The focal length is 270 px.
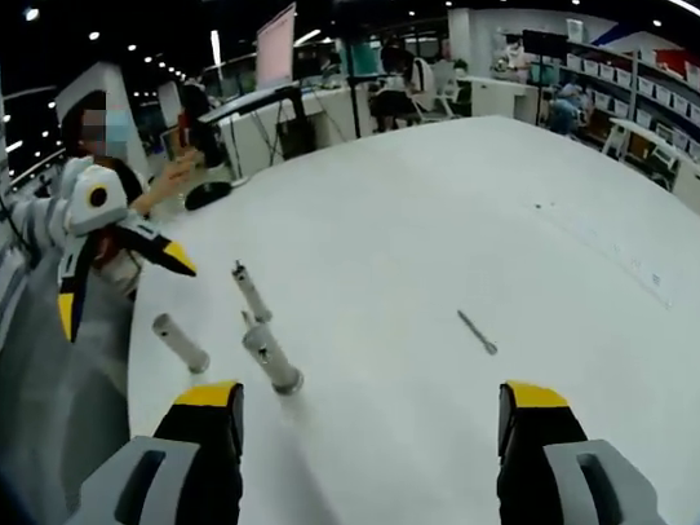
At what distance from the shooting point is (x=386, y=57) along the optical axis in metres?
1.791

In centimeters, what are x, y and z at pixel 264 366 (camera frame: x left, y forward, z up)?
(5.8, 16.9, -7.0)

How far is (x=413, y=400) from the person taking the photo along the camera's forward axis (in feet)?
0.578

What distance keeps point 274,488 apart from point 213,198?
1.705ft

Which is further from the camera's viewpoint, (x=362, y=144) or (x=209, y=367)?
(x=362, y=144)

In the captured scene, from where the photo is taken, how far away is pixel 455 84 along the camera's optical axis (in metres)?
2.672

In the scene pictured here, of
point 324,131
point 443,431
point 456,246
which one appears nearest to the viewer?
point 443,431

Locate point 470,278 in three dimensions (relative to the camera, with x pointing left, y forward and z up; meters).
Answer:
(-0.121, 0.256, -0.016)

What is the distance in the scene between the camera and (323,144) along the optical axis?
6.669 feet

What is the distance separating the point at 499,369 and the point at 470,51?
241.89 inches

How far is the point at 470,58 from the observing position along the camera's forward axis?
13.146ft

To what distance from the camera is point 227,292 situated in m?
0.293

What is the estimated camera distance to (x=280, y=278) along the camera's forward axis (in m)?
0.298

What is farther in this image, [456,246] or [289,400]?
[456,246]

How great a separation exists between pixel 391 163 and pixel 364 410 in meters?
0.451

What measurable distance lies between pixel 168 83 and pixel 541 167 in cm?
627.8

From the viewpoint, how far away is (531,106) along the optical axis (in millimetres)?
2579

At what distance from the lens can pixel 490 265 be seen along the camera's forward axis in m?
0.265

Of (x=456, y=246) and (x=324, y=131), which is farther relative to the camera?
(x=324, y=131)

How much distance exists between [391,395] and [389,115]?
2.378 metres

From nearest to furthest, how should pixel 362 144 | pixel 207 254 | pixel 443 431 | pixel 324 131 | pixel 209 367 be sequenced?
pixel 443 431
pixel 209 367
pixel 207 254
pixel 362 144
pixel 324 131

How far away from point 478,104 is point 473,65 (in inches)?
105.56

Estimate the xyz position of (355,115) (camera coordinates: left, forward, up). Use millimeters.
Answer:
(-32, 1802, 1071)
